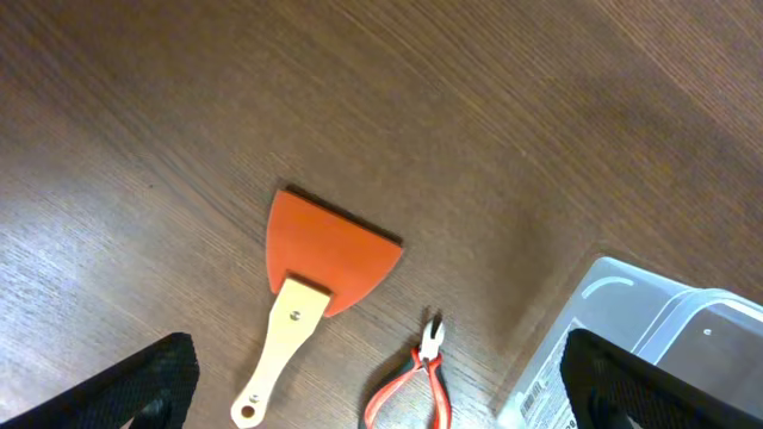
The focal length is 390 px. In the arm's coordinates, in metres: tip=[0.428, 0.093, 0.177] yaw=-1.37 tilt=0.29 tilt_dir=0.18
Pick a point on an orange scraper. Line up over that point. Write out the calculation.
Orange scraper: at (332, 257)
Going straight down, the gripper lands at: (379, 219)
Gap right in the picture ~ -0.034 m
Gap up in the picture ~ -0.028 m
Picture right, in the arm's axes = (cos(yaw), sin(yaw)) = (cos(-1.37), sin(-1.37)) = (0.199, -0.980)
Picture up, in the arm's axes = (-sin(yaw), cos(yaw)) = (0.980, 0.199)
Move = gap right * picture right + gap up * picture up = -0.034 * (0.199, -0.980) + (-0.028) * (0.980, 0.199) = (-0.034, 0.028) m
New position = tip + move = (0.428, 0.093) + (-0.034, 0.028) = (0.394, 0.121) m
Distance to move = sqrt((-0.034)**2 + 0.028**2) = 0.044 m
Lined up before the move (within 0.02 m)? 0.044 >= 0.02, so no
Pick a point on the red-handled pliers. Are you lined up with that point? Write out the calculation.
Red-handled pliers: at (425, 361)
Going straight down, the gripper lands at: (379, 219)
Gap right in the picture ~ 0.036 m
Gap up in the picture ~ -0.110 m
Picture right, in the arm's axes = (cos(yaw), sin(yaw)) = (cos(-1.37), sin(-1.37)) = (0.199, -0.980)
Picture up, in the arm's axes = (-sin(yaw), cos(yaw)) = (0.980, 0.199)
Move = gap right * picture right + gap up * picture up = 0.036 * (0.199, -0.980) + (-0.110) * (0.980, 0.199) = (-0.101, -0.057) m
New position = tip + move = (0.428, 0.093) + (-0.101, -0.057) = (0.327, 0.036) m
Distance to move = sqrt((-0.101)**2 + (-0.057)**2) = 0.116 m
Lined up (within 0.02 m)? 0.116 >= 0.02, so no
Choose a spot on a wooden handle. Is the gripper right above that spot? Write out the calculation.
Wooden handle: at (301, 304)
Going straight down, the gripper lands at: (379, 219)
Gap right in the picture ~ -0.055 m
Gap up in the picture ~ -0.060 m
Picture right, in the arm's axes = (cos(yaw), sin(yaw)) = (cos(-1.37), sin(-1.37)) = (0.199, -0.980)
Picture up, in the arm's axes = (-sin(yaw), cos(yaw)) = (0.980, 0.199)
Move = gap right * picture right + gap up * picture up = -0.055 * (0.199, -0.980) + (-0.060) * (0.980, 0.199) = (-0.070, 0.042) m
New position = tip + move = (0.428, 0.093) + (-0.070, 0.042) = (0.358, 0.135) m
Distance to move = sqrt((-0.070)**2 + 0.042**2) = 0.082 m
Lined up (within 0.02 m)? 0.082 >= 0.02, so no
